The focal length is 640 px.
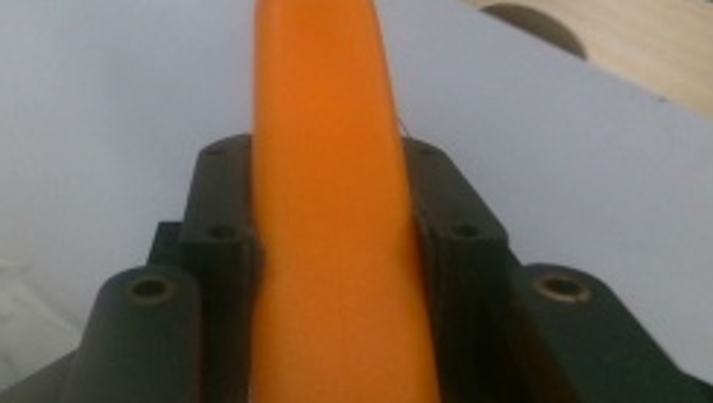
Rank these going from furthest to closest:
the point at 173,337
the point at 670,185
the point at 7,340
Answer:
the point at 670,185 > the point at 7,340 > the point at 173,337

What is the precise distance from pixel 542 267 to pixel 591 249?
0.123 m

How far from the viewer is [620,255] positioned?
19.3 centimetres

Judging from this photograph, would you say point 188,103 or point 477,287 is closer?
point 477,287

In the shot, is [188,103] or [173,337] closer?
[173,337]

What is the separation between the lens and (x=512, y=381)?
74mm

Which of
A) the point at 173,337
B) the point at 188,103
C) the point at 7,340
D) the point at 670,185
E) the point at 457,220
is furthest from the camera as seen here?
the point at 670,185

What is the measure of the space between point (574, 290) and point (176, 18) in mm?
168

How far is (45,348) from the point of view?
0.458ft

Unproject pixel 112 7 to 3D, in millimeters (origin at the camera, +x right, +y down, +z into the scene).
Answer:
(-81, -65, 199)

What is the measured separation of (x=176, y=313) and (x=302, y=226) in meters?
0.023

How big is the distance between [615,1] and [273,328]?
269 mm

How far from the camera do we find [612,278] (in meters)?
0.188

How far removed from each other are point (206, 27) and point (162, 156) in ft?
0.177

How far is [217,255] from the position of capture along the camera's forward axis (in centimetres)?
7.6

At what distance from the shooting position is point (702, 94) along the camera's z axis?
27.1cm

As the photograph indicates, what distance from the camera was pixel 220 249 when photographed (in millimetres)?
76

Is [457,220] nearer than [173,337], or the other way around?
[173,337]

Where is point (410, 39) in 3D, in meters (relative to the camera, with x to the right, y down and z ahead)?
(0.018, -0.056, 0.221)

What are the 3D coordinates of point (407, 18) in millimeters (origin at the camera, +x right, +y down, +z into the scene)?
(18, -65, 227)

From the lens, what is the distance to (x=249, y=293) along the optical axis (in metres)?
0.079

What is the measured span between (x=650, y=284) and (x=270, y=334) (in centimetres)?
14.5

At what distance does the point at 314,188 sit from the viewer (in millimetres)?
84
